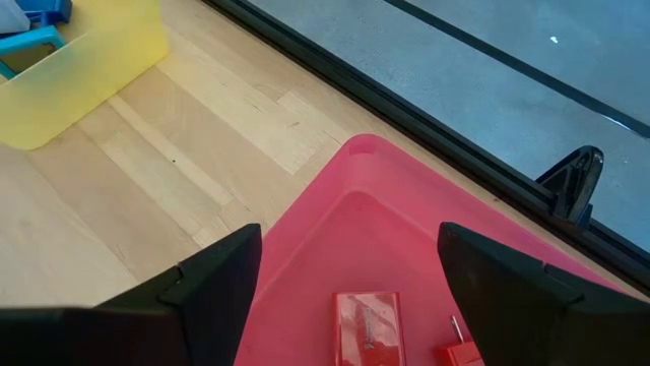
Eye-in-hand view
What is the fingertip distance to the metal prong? Approximately 0.175m.
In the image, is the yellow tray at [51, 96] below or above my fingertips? Above.
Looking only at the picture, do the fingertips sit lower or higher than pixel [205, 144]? Lower.
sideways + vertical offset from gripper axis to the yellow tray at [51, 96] 0.236m to the left; 0.028m up.
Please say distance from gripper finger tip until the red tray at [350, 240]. Approximately 0.158m.
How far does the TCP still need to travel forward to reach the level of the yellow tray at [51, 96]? Approximately 0.181m.
